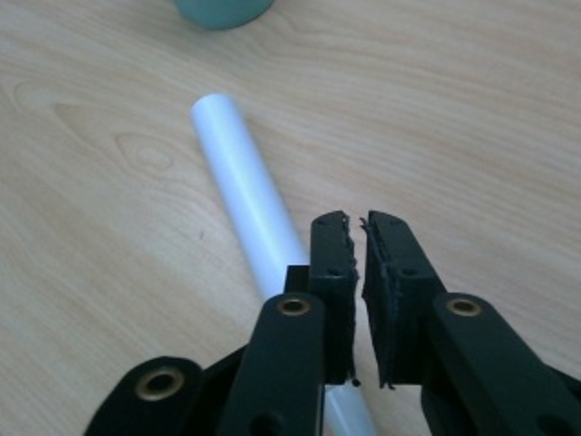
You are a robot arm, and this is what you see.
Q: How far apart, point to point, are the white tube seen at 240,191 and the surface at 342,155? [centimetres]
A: 5.6 centimeters.
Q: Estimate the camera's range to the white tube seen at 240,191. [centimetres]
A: 17.8 centimeters.
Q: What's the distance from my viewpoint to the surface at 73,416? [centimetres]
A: 16.3 centimeters.
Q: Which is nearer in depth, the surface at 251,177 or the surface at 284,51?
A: The surface at 251,177.
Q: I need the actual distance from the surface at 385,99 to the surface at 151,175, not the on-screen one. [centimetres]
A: 13.2 centimeters.
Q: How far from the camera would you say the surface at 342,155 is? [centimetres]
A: 19.9 centimeters.
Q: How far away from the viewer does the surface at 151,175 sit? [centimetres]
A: 21.6 centimeters.
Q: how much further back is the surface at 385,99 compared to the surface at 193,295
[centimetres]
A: 3.3 centimeters.
